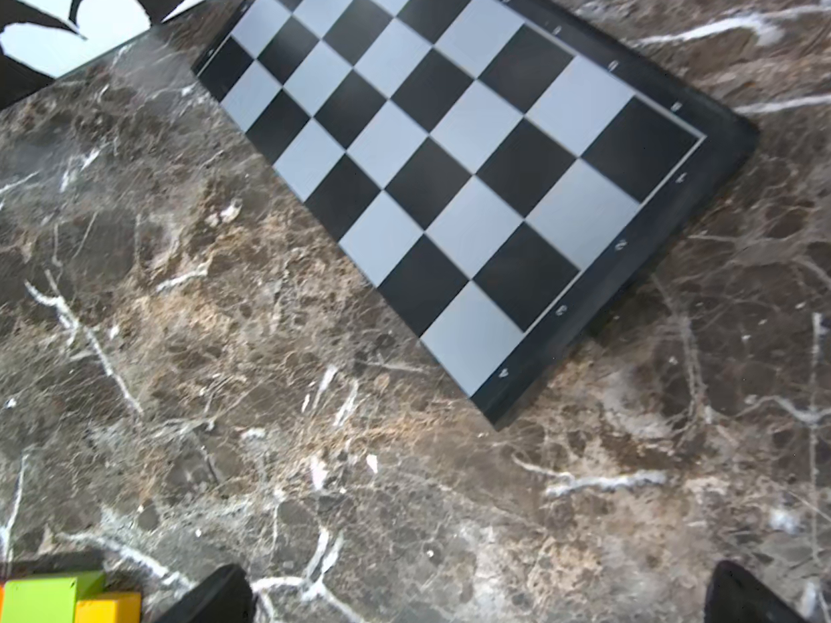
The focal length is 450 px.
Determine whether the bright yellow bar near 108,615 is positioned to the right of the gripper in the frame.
no

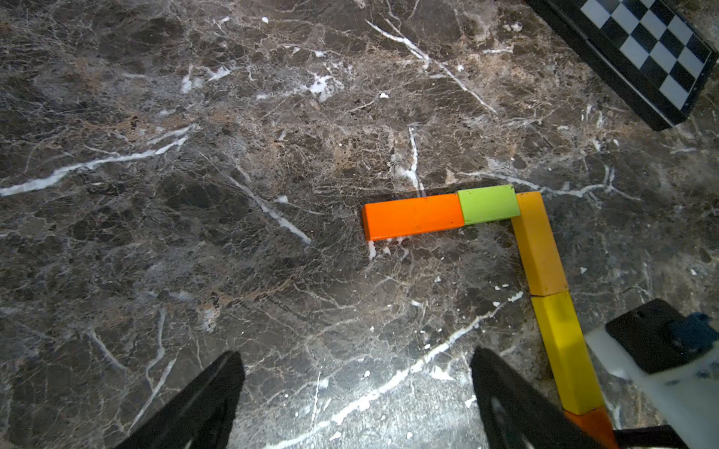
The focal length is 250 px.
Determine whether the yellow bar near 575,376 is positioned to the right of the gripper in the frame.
yes

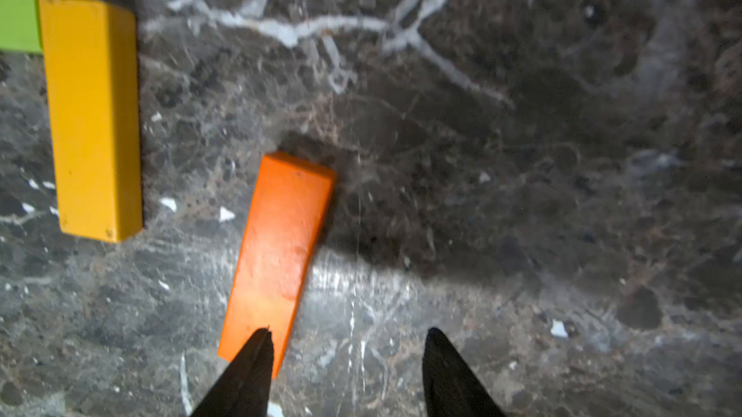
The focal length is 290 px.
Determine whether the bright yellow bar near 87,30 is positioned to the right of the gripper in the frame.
no

